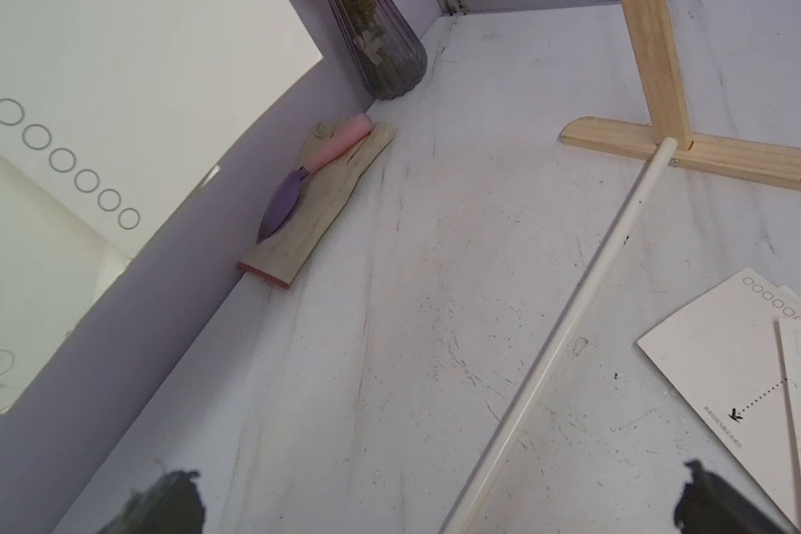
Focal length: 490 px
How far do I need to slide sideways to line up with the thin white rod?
right 0.026 meters
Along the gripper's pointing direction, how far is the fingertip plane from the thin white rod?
0.170 meters
